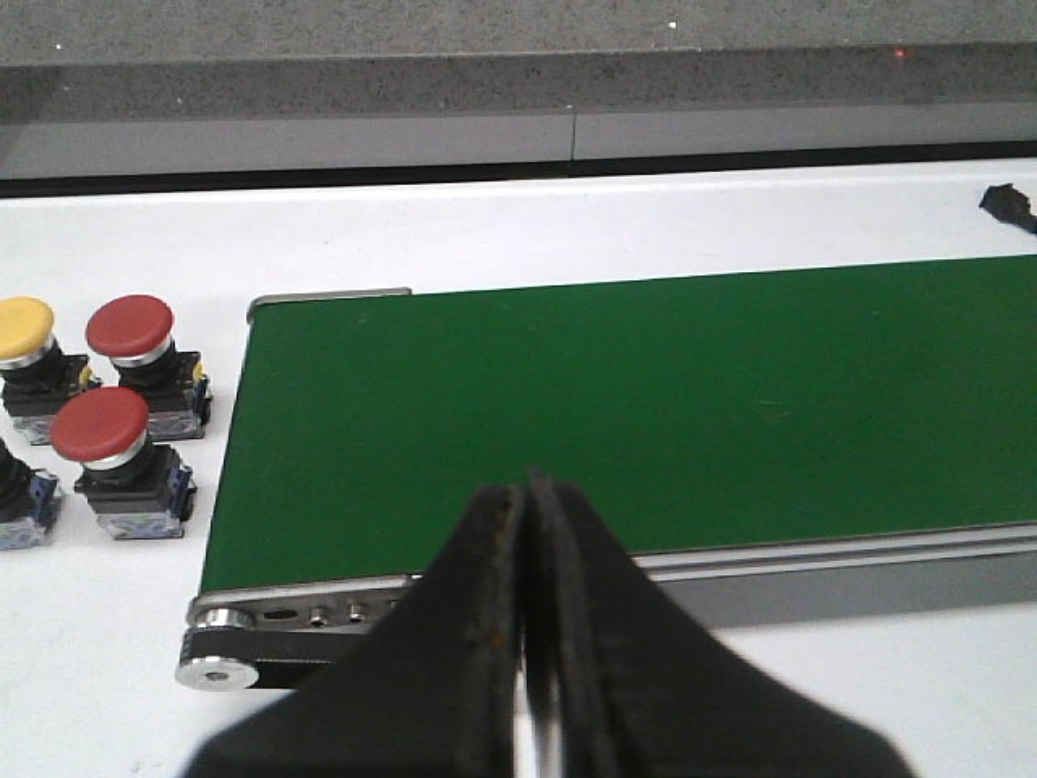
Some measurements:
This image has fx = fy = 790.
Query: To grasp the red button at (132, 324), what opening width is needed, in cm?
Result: About 3.7cm, judging by the image.
